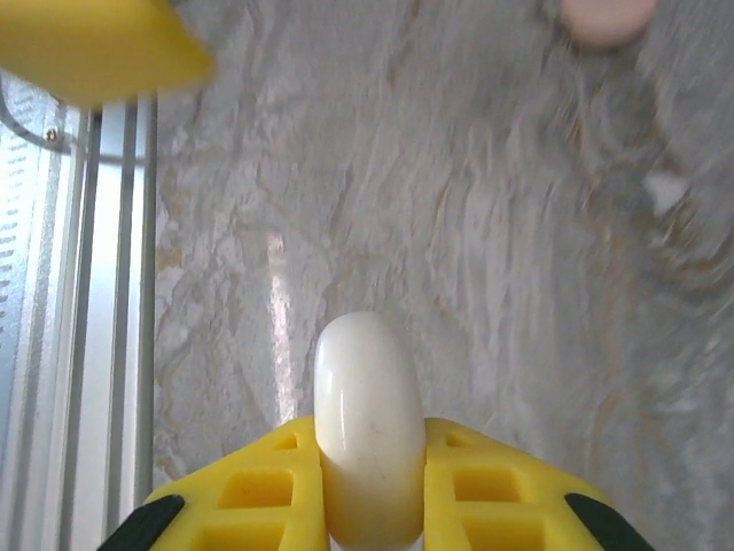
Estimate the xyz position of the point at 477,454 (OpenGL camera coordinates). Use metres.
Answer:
(0.018, -0.030, -0.075)

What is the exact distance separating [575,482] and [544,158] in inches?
8.34

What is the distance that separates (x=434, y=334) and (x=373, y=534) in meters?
0.16

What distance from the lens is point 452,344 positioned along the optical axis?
22.6 centimetres

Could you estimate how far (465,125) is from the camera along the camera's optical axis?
260 mm

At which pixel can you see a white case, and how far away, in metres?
(367, 390), 0.079 metres

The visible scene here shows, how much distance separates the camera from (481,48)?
27.2cm

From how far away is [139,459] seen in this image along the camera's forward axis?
0.806ft

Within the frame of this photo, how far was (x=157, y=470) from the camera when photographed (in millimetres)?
242

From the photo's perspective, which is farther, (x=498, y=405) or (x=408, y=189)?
(x=408, y=189)

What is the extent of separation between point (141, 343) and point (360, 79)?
21.2cm

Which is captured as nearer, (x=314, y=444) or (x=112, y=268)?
(x=314, y=444)

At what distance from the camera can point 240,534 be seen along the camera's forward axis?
0.06m

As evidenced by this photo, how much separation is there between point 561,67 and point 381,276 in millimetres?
160

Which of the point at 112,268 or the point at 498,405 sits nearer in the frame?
the point at 498,405

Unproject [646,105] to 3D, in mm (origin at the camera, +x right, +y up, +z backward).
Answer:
(150, 92, -239)

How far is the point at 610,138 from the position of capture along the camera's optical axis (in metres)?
0.24

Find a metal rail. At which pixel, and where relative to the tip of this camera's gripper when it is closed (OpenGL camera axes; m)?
[115,287], offset (-0.162, 0.028, -0.189)

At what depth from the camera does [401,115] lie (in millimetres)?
271
